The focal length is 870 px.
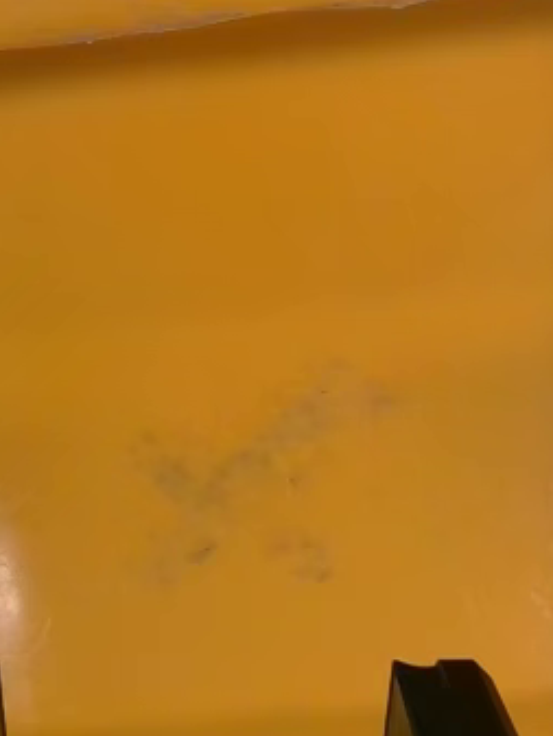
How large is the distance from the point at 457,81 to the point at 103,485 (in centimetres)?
15.4

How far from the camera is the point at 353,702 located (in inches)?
11.90

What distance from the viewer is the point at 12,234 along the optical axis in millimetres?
229

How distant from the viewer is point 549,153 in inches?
9.00

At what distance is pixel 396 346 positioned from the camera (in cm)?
24.9

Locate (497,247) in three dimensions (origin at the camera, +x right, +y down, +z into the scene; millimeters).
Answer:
(60, -33, 239)

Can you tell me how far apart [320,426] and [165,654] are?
0.096 metres

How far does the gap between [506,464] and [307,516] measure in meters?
0.061

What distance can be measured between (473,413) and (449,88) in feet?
0.309

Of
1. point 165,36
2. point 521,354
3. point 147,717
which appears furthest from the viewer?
point 147,717

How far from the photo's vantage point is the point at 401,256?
9.38 inches

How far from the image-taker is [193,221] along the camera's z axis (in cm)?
23.1

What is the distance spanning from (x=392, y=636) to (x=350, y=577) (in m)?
0.027

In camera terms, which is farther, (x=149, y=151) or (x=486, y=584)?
(x=486, y=584)

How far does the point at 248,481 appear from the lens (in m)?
0.265

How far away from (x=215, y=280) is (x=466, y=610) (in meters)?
0.136

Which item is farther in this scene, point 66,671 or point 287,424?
point 66,671

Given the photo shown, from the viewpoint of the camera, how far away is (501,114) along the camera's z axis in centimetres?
22.4

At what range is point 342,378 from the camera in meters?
0.252

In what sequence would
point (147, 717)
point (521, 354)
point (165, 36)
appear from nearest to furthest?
point (165, 36)
point (521, 354)
point (147, 717)

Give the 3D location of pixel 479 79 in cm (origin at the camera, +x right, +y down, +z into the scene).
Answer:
(5.2, -7.4, 22.0)

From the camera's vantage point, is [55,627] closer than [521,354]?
No

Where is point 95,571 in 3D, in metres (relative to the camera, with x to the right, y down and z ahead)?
(-0.057, 0.063, 0.276)
